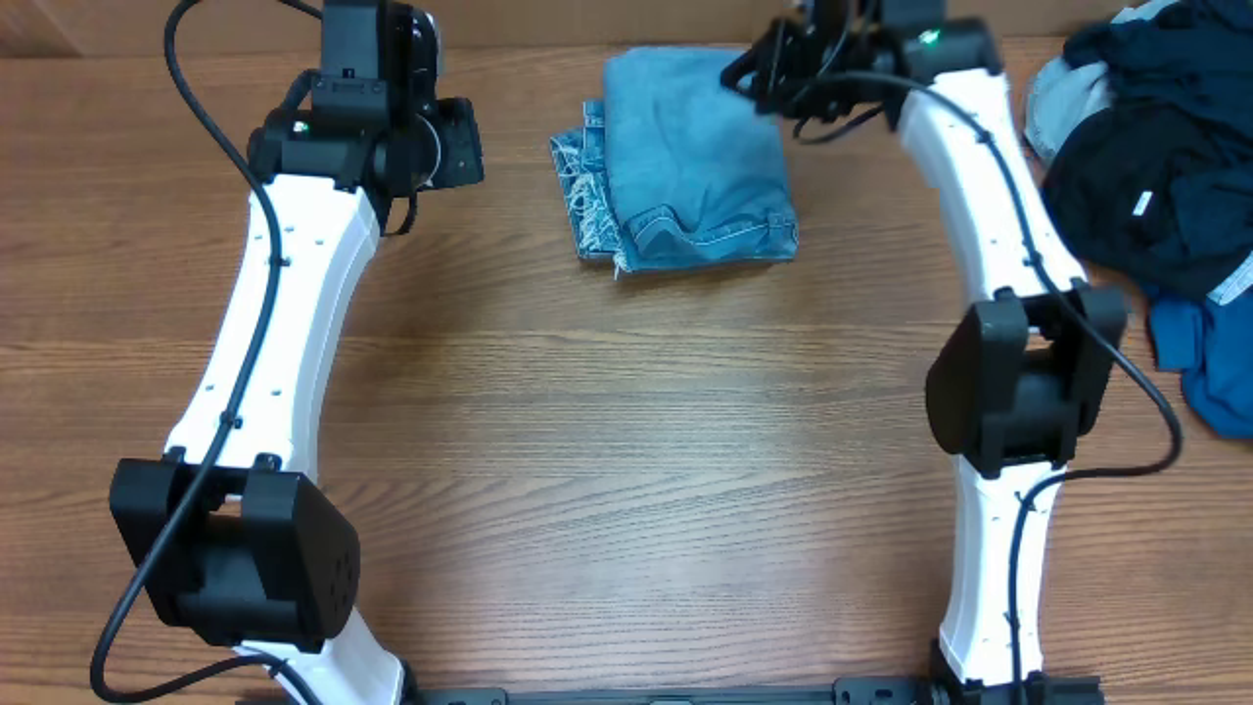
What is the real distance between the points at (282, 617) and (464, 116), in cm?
39.7
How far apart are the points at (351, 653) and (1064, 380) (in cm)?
49.6
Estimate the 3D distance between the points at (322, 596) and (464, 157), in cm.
36.8
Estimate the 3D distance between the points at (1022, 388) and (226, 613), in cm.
48.9
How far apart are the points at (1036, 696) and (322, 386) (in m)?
0.565
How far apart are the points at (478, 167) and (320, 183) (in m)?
0.205
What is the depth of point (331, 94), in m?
0.576
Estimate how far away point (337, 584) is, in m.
0.484
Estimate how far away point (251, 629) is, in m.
0.473
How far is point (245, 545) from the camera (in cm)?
47.3
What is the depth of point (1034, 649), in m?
0.663
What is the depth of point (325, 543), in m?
0.462
